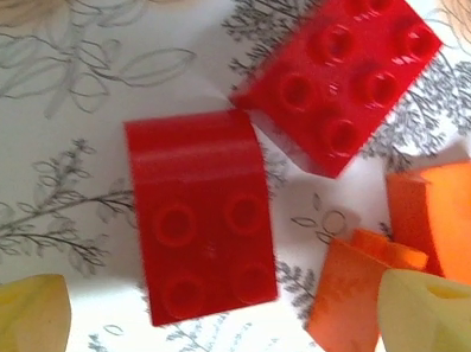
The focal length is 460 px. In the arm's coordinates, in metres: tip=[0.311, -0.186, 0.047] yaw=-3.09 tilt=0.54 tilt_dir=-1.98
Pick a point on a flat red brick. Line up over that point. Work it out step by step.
Flat red brick: pixel (201, 217)
Going straight down, the gripper lands at: (211, 276)
Error right in the image: about -0.002 m
Error up in the image: about 0.013 m
Image right, in the arm's axes = (cos(yaw), sin(yaw)) = (cos(-3.09), sin(-3.09)) = (-0.999, -0.052)
Image up, in the arm's axes = (-sin(yaw), cos(yaw)) = (0.052, -0.999)
Move = error right * image right + error up * image up = -0.002 * (-0.999, -0.052) + 0.013 * (0.052, -0.999) = (0.003, -0.013) m
Goal = tip + move = (0.311, -0.186) + (0.003, -0.013) = (0.314, -0.199) m
Length of the move = sqrt(0.003^2 + (-0.013)^2) = 0.013 m
Lined up before the move (within 0.02 m)? 0.013 < 0.02, so yes
